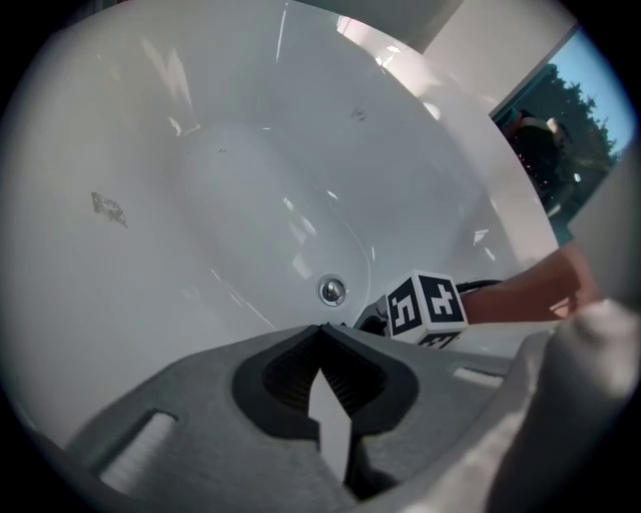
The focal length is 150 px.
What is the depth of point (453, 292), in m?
0.14
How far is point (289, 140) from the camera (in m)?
0.39
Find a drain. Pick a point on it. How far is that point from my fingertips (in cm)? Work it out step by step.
Where the fingertips would meet: at (330, 324), depth: about 11.0 cm
Drain: at (332, 292), depth: about 36.9 cm
Forward = object depth - fingertip depth = 36.9 - 11.0 = 25.9 cm
Right of the fingertips: about 2.0 cm
Down from the fingertips: about 3.9 cm
Distance = sqrt(forward^2 + right^2 + down^2) = sqrt(25.9^2 + 2.0^2 + 3.9^2) = 26.3 cm
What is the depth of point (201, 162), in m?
0.35
